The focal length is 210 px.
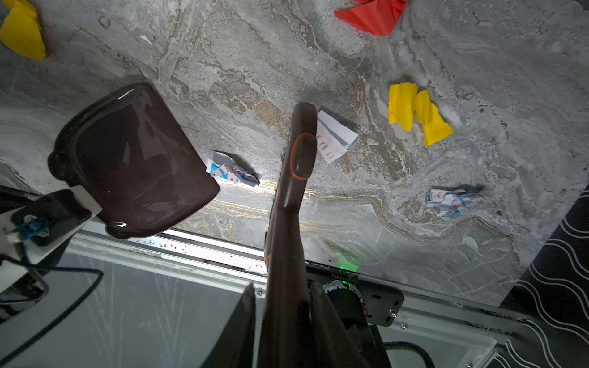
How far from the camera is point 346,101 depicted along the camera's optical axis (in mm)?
259

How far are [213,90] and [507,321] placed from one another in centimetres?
56.7

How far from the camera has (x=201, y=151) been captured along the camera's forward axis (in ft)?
0.925

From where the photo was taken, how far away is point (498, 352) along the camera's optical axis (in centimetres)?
38.7

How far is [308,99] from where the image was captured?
25.9 cm

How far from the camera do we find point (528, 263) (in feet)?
1.078

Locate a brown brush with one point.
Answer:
(296, 166)

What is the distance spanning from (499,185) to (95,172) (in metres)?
0.525

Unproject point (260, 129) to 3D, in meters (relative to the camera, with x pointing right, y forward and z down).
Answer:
(-0.045, 0.271, -0.068)

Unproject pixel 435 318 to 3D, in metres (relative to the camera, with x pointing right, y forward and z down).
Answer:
(0.236, 0.368, 0.212)

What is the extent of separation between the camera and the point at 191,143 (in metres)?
0.278

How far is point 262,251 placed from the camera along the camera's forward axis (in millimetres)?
334

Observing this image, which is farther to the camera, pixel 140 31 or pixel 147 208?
pixel 147 208

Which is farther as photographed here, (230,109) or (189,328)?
(189,328)

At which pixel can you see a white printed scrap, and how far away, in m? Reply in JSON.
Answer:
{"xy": [335, 137], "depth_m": 0.261}

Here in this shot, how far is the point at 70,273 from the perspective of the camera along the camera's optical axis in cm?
35.4

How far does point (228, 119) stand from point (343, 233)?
0.225m

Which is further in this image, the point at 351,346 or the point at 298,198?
the point at 298,198

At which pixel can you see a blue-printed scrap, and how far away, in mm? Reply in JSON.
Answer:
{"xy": [231, 170], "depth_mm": 290}

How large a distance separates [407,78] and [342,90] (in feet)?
0.246
